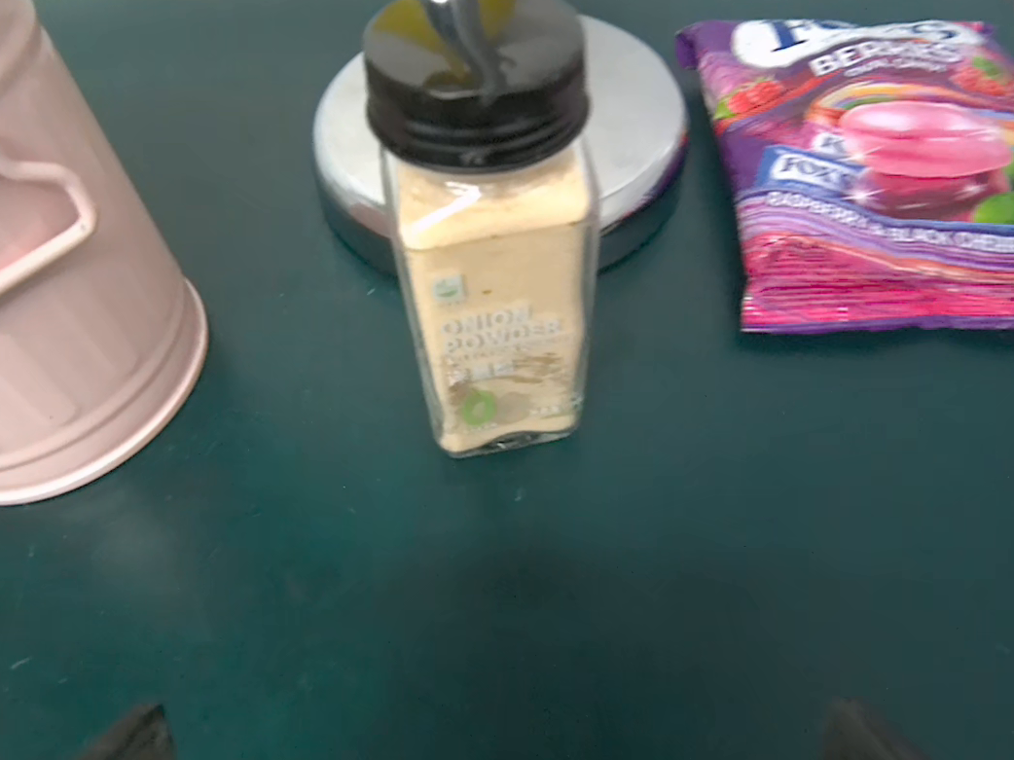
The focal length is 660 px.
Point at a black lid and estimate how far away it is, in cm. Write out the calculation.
Location: (476, 102)
Edges: (367, 85), (583, 71)
Apparent span = sqrt((583 - 367)^2 + (85 - 71)^2) = 216 px
Real span: about 4.5 cm
Depth = focal length * real span / apparent span = 660 * 4.5 / 216 = 13.8 cm
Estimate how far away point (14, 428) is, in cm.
18.5
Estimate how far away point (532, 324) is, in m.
0.167
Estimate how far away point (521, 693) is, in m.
0.163
